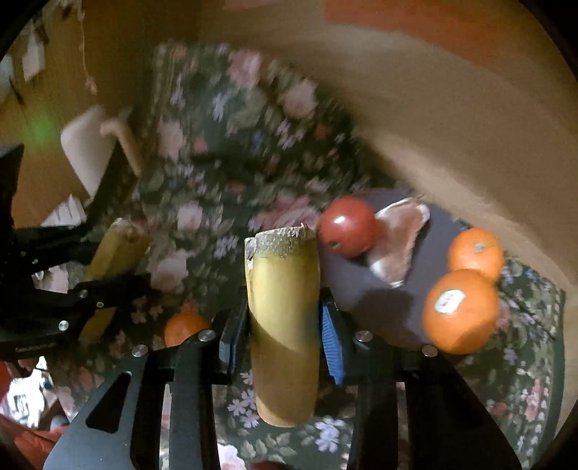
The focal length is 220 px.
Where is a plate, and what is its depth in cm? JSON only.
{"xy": [383, 311], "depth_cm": 16.2}
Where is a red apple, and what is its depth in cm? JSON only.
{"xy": [347, 226], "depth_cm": 15.8}
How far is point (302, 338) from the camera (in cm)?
9.6
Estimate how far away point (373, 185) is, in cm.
24.9
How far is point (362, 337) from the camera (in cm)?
7.6
